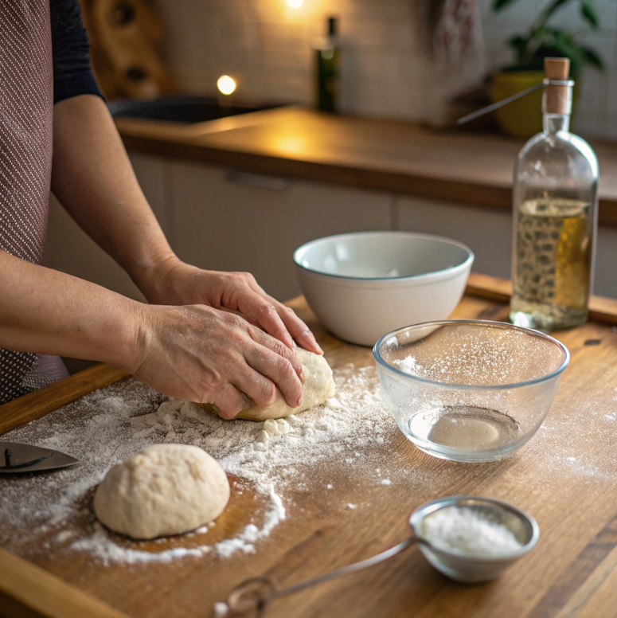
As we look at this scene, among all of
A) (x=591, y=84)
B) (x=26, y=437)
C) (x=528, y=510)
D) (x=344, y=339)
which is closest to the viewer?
(x=528, y=510)

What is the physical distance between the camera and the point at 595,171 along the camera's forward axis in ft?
3.45

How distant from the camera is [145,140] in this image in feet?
7.36

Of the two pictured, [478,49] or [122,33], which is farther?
[122,33]

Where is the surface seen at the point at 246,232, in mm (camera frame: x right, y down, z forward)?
(-183, -225, 2158)

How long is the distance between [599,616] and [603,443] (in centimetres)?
28

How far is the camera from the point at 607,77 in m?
2.12

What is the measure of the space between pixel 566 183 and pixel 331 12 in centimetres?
176

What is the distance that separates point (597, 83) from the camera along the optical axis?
7.02 feet

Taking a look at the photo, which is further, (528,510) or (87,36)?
(87,36)

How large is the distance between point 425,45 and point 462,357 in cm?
170

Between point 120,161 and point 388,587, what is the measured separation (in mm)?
811

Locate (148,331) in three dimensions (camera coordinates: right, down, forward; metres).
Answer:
(-0.18, 0.02, 0.80)

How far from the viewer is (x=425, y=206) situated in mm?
1808

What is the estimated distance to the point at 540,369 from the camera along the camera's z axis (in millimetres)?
842

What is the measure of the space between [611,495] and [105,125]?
0.90m

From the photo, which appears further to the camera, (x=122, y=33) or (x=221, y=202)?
(x=122, y=33)

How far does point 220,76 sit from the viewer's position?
2.95m

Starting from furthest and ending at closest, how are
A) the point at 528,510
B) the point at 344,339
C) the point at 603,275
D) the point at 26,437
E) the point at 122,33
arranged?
the point at 122,33, the point at 603,275, the point at 344,339, the point at 26,437, the point at 528,510

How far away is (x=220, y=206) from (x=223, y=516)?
1.60 meters

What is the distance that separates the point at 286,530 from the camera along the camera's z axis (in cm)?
65

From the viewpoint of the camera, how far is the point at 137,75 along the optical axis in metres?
2.86

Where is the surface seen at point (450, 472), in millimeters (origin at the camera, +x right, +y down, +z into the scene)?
(143, 165, 739)
